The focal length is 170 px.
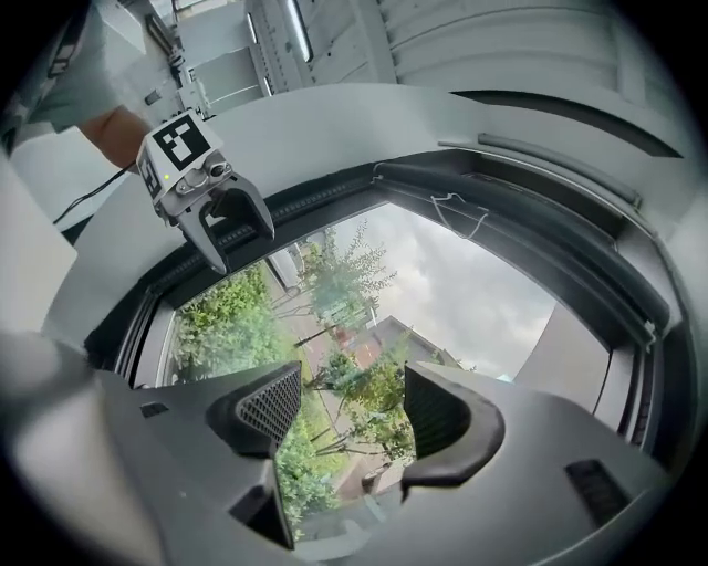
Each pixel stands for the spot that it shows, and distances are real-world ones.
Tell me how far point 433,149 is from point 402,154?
165mm

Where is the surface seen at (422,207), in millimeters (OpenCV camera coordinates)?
(175, -181, 377)

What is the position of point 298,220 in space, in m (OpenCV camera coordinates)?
(-0.138, -0.158, 0.416)

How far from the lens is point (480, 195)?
0.744 feet

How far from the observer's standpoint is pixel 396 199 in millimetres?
440

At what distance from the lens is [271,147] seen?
1.054 feet

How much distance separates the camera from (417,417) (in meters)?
0.086

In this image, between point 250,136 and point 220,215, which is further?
point 250,136

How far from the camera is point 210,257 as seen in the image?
16.1 centimetres

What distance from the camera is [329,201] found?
42.6 cm

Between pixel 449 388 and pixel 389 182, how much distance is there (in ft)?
1.584

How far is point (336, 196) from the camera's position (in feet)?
1.404

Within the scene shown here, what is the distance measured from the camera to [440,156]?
547 millimetres

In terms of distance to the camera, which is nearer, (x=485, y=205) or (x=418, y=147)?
(x=485, y=205)

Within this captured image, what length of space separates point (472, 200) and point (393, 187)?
230 millimetres

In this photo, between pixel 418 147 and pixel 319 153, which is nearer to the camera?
pixel 319 153

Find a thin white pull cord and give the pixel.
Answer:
[477, 228]

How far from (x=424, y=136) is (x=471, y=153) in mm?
379
